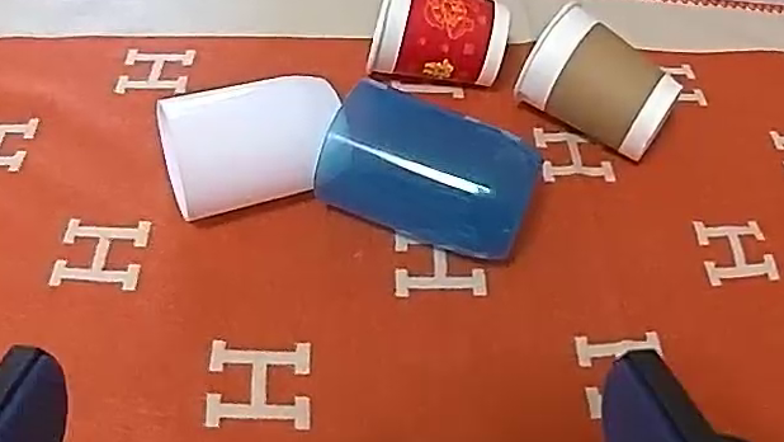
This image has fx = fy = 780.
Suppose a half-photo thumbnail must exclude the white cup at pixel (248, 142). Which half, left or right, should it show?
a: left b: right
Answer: b: right
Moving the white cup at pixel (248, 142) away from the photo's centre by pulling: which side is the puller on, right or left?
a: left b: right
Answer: a: left
